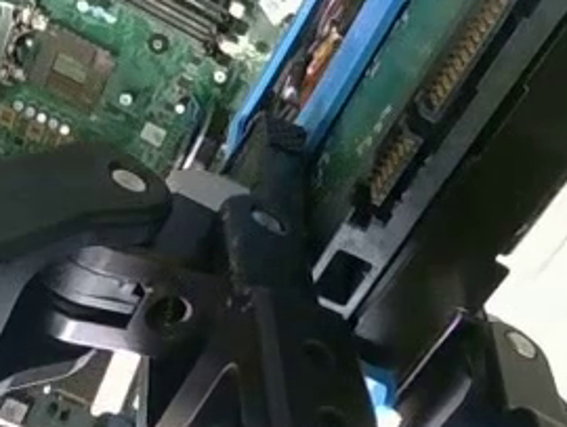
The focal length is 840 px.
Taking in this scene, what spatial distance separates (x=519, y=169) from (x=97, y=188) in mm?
60

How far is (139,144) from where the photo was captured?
19.68 inches

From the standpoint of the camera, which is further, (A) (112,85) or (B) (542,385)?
(A) (112,85)

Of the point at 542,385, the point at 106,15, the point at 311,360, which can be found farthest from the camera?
the point at 106,15

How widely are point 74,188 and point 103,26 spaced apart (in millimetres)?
386

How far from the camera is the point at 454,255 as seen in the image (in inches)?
5.01

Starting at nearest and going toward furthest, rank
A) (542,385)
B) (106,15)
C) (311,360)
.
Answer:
(311,360), (542,385), (106,15)

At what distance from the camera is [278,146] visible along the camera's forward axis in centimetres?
15.4

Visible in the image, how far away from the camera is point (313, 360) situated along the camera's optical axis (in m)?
0.089

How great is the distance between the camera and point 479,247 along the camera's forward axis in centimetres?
12.7

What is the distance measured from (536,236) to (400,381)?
0.423 meters

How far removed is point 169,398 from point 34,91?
41.5 centimetres

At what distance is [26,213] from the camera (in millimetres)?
94

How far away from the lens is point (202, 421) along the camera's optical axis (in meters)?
0.095

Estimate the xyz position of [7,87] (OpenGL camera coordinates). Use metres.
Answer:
(-0.160, 0.073, -0.488)

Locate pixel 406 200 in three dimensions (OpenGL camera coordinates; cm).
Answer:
(1.8, 0.2, -12.4)

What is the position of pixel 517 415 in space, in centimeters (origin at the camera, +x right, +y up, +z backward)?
(2.9, -2.5, -10.2)

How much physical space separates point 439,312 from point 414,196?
0.020m

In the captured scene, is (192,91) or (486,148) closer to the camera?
(486,148)

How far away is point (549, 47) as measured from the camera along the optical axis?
0.372ft

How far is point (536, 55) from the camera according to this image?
11.4 centimetres

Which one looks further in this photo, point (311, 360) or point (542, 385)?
point (542, 385)

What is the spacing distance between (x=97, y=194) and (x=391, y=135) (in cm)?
4.5
